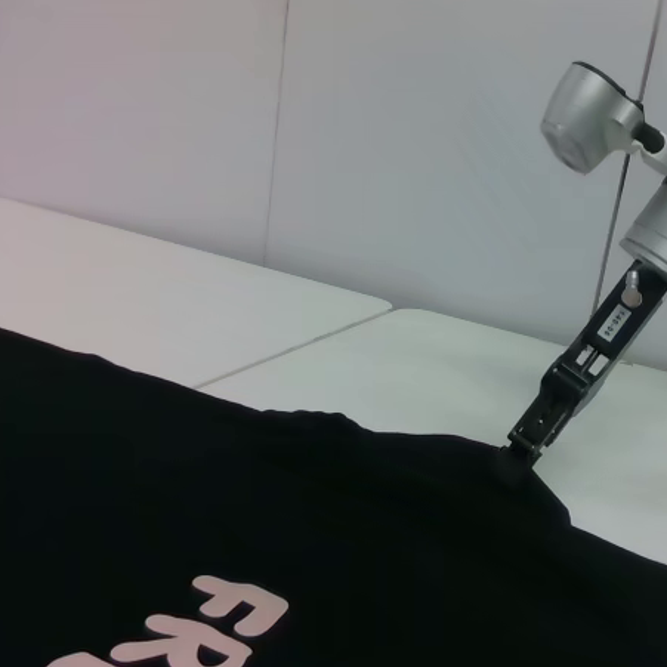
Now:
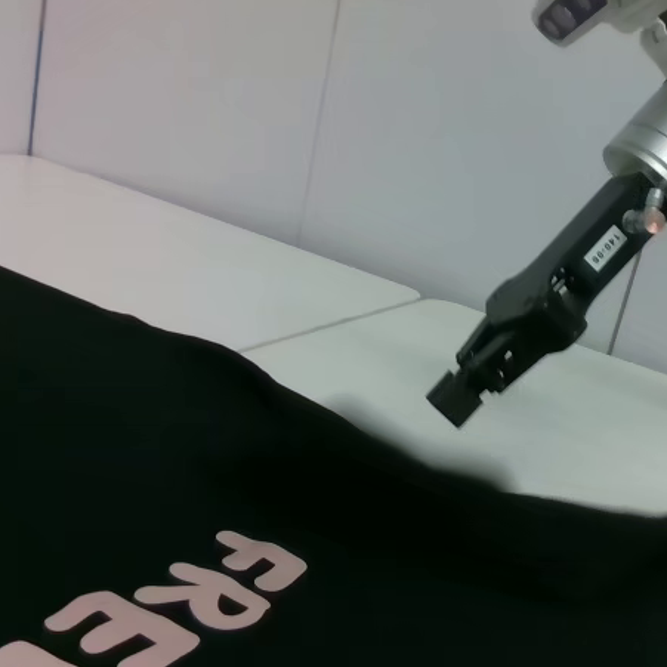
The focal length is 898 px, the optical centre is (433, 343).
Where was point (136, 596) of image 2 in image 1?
[113, 655]
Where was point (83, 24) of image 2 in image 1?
[30, 58]
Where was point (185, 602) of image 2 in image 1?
[163, 657]
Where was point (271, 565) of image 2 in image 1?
[251, 608]
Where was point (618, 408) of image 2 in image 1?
[599, 406]
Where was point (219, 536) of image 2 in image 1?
[196, 581]
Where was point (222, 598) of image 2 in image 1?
[201, 648]
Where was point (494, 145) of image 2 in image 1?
[454, 150]
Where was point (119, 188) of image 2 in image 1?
[80, 221]
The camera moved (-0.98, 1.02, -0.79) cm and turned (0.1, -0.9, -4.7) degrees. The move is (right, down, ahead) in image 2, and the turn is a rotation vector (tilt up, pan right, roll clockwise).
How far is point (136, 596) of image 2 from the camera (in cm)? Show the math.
In image 1: (113, 655)
Lens distortion: small
With the camera's turn undone = (113, 655) rotated by (-0.1, 0.9, 4.7) degrees = (104, 628)
Disparity in x = 104 - 136 = -32 px
Pixels from centre = 104 - 433 = -329 px
Depth = (focal length * move right - pixels from centre * move ahead) / disparity = (898 * (-0.98) - (-329) * (-0.79)) / (-32) = (-880.04 - 259.91) / (-32) = -1139.95 / (-32) = 35.6 cm
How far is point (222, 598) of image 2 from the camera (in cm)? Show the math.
In image 1: (201, 648)
Lens distortion: small
With the camera's turn undone = (201, 648) rotated by (-0.1, 0.9, 4.7) degrees = (192, 629)
Disparity in y = 629 - 598 = 31 px
Pixels from centre = 629 - 343 = 286 px
Depth = (focal length * move down - pixels from centre * move ahead) / disparity = (898 * 1.02 - 286 * (-0.79)) / 31 = (915.96 - (-225.94)) / 31 = 1141.9 / 31 = 36.8 cm
